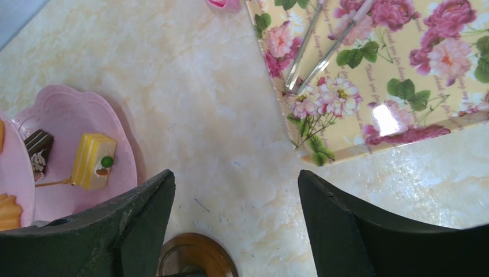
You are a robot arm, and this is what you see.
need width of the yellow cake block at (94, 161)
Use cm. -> 4.6 cm
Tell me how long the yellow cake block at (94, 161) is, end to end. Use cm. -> 7.0 cm
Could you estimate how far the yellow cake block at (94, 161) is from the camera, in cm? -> 30.1 cm
